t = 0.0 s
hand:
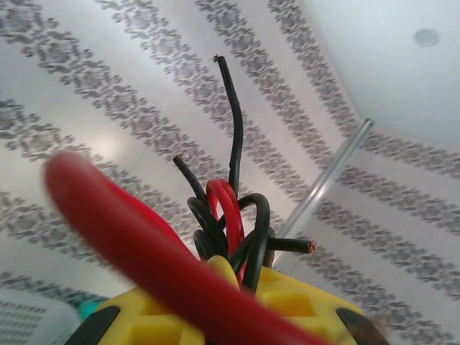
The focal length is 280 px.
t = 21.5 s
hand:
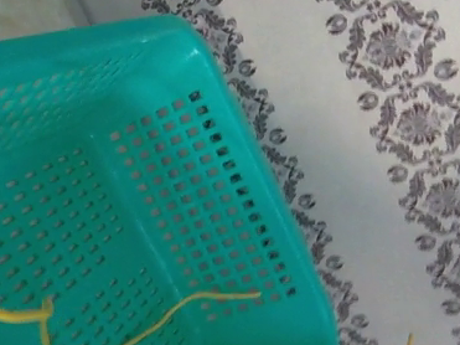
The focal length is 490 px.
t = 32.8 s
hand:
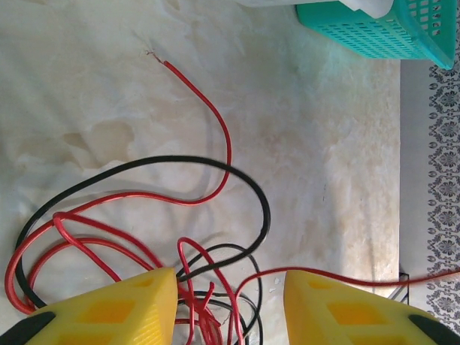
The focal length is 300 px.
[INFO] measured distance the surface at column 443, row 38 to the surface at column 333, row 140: 0.206 metres
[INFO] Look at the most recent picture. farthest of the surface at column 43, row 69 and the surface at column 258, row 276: the surface at column 258, row 276
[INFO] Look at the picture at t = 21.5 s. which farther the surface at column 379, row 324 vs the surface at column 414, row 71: the surface at column 379, row 324
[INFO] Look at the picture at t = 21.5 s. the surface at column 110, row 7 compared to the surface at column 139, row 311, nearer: the surface at column 139, row 311
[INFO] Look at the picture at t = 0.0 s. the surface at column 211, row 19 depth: 0.552 metres
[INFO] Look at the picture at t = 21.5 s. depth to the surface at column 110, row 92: 0.320 metres
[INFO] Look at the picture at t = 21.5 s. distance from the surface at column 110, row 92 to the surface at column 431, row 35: 0.217 metres
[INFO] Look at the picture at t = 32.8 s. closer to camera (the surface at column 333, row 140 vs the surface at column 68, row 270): the surface at column 68, row 270
